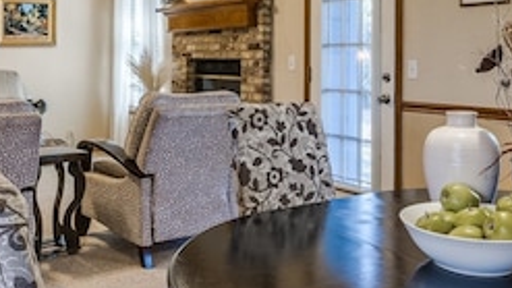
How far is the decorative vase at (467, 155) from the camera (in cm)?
146.2
